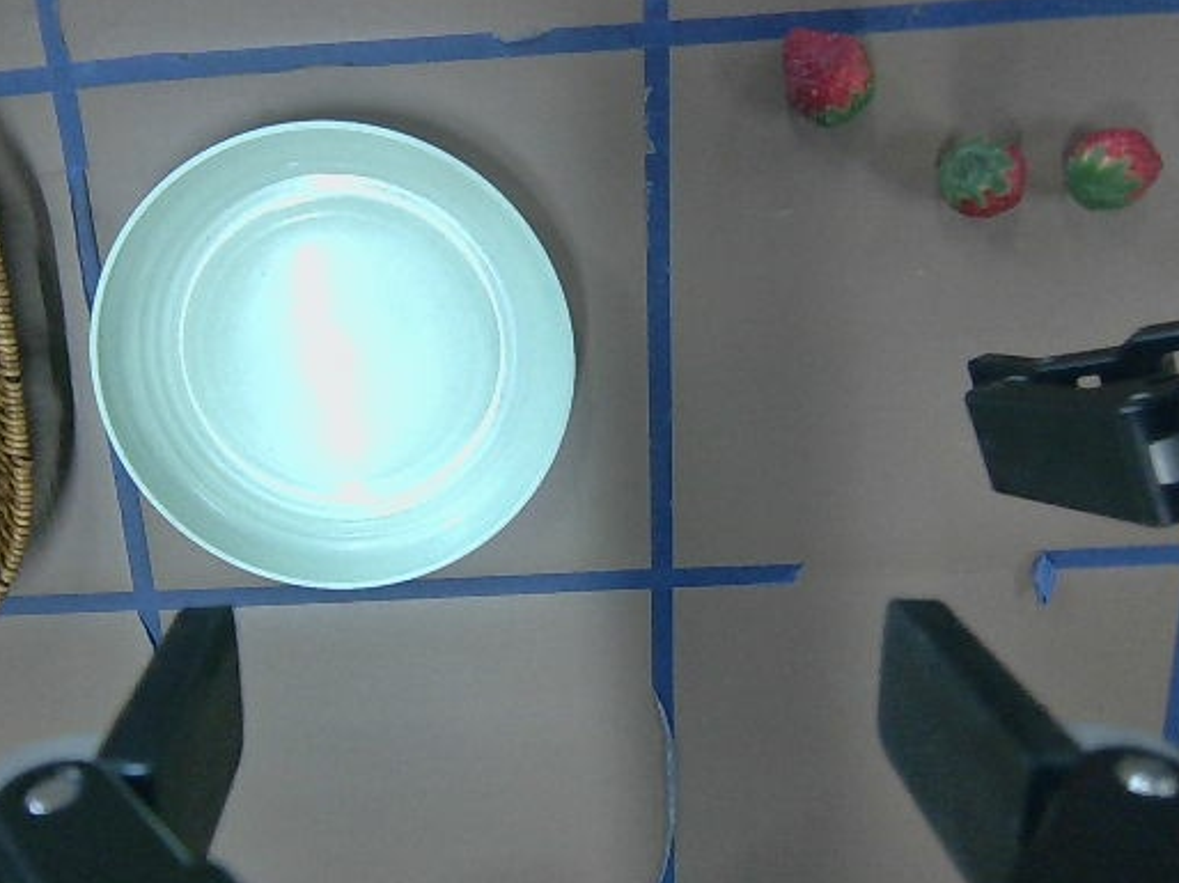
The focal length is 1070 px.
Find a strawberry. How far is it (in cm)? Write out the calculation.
Position in the image: (826, 67)
Endpoints: (828, 33), (828, 124)
Apparent span = 124 - 33 = 91 px
Real span ≈ 3.4 cm
Depth = focal length * real span / apparent span = 1070 * 3.4 / 91 = 40.0 cm
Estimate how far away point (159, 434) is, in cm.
45.7
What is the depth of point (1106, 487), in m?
0.269
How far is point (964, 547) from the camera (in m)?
0.479
